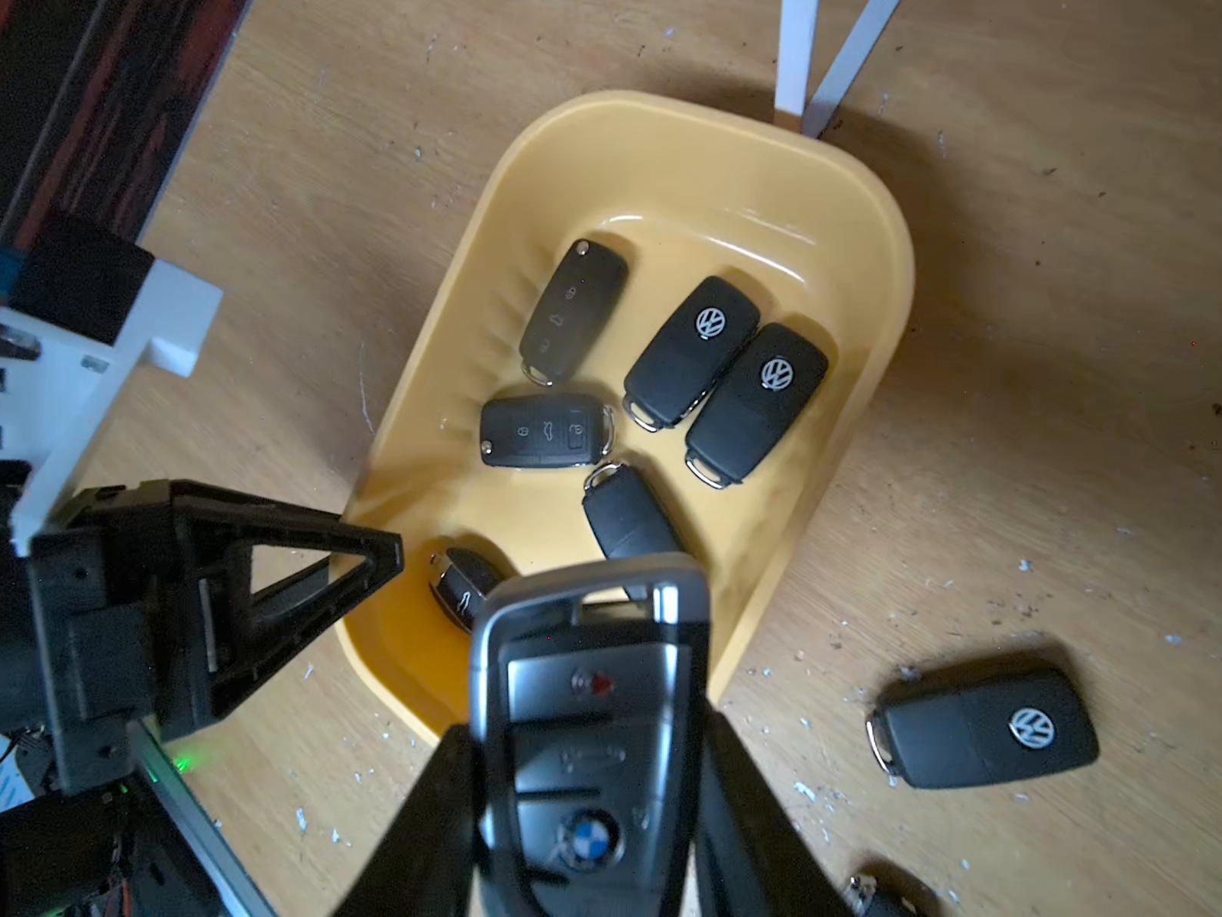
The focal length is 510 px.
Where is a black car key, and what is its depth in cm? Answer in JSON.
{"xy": [698, 341], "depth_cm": 22.7}
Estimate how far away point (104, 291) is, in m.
0.155
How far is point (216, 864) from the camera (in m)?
0.317
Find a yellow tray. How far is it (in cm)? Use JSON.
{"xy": [698, 189], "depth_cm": 22.4}
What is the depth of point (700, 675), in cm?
7.7
